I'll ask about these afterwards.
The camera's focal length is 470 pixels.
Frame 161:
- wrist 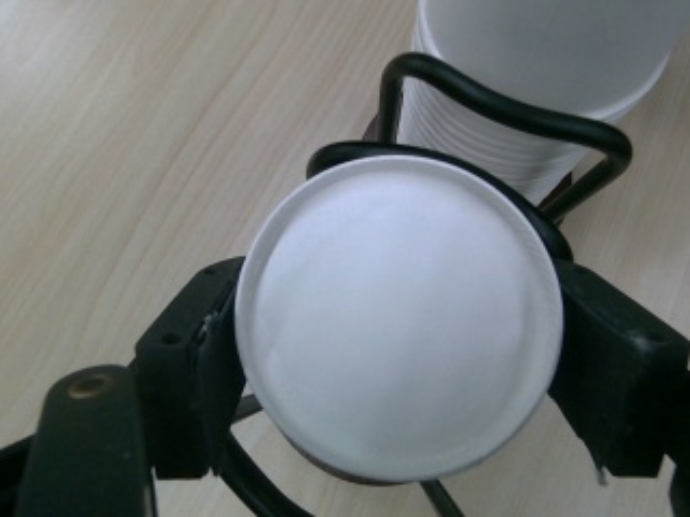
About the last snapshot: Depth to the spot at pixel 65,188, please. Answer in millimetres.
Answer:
I'd estimate 250 mm.
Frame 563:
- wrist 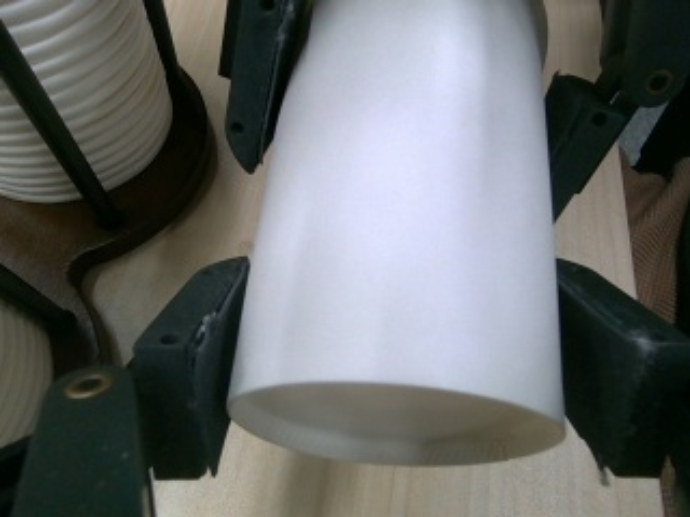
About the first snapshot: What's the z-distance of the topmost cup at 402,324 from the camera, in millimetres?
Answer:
Roughly 75 mm.
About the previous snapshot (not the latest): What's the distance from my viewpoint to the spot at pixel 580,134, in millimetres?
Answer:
It's roughly 109 mm from the lens.
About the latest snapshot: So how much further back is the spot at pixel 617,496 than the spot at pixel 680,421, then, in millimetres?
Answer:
Approximately 84 mm.
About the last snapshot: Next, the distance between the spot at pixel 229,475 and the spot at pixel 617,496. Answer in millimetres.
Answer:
120 mm
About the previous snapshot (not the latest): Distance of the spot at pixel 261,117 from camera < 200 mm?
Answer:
no
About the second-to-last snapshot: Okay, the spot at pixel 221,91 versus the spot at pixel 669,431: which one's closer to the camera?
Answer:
the spot at pixel 669,431
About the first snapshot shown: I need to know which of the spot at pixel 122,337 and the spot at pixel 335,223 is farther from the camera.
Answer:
That would be the spot at pixel 122,337.
